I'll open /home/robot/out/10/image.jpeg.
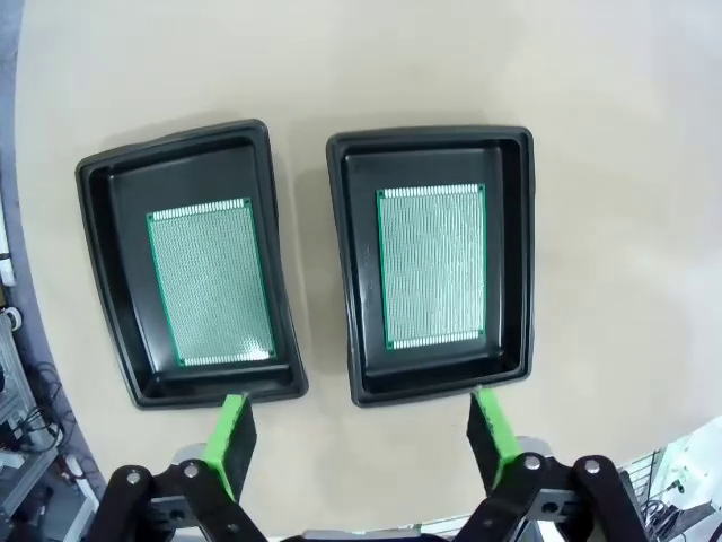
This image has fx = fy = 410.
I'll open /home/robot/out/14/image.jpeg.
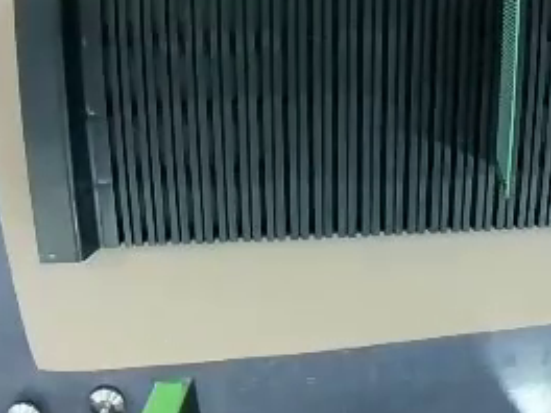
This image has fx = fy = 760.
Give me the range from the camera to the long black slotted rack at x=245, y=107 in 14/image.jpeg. Approximately 468 millimetres
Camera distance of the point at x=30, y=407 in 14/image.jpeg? Approximately 1529 millimetres
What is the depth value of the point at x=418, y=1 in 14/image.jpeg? Approximately 451 millimetres
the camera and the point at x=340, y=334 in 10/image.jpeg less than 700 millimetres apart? Yes
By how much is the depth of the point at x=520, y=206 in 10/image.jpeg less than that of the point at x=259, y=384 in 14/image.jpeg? 1316 millimetres
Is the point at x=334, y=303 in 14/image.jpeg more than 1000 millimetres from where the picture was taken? No
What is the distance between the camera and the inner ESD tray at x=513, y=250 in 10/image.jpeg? Approximately 277 millimetres
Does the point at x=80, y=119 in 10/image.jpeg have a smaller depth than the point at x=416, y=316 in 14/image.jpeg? Yes
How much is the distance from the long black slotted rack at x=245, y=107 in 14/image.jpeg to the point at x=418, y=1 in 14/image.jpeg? Approximately 128 millimetres
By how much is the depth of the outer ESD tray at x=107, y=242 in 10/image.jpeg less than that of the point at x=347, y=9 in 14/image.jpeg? 204 millimetres
